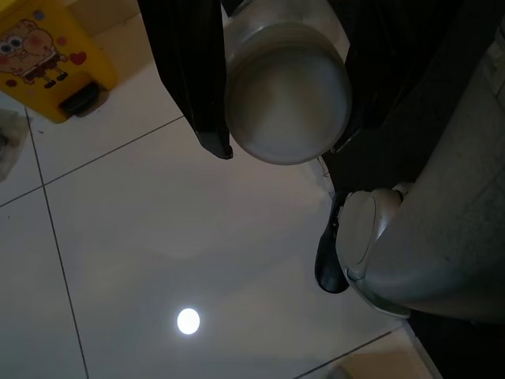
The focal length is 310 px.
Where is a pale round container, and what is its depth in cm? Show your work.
Location: (288, 90)
Opposite edges: (226, 83), (349, 81)
Size in pixels = √((349 − 226)² + (83 − 81)²) = 123 px
Actual size ≈ 3.3 cm
Distance = focal length × actual size ÷ size in pixels = 310 × 3.3 ÷ 123 = 8.3 cm
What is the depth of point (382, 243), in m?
0.23
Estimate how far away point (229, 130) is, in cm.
9.3
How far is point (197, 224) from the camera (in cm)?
61.9
